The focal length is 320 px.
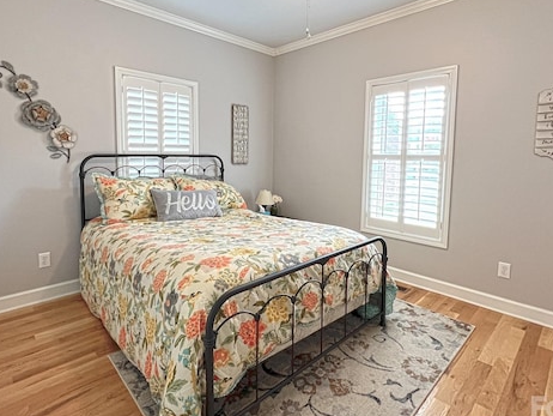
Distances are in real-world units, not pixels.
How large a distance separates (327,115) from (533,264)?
2.36 m

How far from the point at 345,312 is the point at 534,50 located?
7.80ft

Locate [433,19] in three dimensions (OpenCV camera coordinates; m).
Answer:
(1.42, -1.70, 2.80)

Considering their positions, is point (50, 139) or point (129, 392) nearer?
point (129, 392)

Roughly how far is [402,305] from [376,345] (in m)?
0.72

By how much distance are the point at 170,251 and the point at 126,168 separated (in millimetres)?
1631

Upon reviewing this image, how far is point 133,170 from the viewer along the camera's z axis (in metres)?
3.12

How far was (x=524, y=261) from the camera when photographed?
2.63 m

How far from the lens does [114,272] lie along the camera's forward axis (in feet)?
6.79

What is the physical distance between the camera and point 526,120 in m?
2.47

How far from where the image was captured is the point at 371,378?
6.49 feet

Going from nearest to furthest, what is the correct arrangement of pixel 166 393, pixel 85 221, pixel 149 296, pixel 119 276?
1. pixel 166 393
2. pixel 149 296
3. pixel 119 276
4. pixel 85 221

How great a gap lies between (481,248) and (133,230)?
2.82 meters

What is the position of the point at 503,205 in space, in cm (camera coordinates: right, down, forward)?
(184, -3, 267)

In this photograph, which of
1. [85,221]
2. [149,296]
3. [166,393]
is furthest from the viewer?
[85,221]

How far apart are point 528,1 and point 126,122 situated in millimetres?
3471

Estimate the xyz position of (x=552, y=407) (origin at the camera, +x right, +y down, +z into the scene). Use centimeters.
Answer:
(141, 100, 179)

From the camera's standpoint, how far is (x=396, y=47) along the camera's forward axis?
3070mm

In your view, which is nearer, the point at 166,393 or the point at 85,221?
the point at 166,393

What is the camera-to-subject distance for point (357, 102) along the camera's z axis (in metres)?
3.46

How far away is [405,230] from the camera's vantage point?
3282mm

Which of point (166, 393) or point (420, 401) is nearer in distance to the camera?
point (166, 393)

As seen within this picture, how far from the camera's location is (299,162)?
4.12 metres
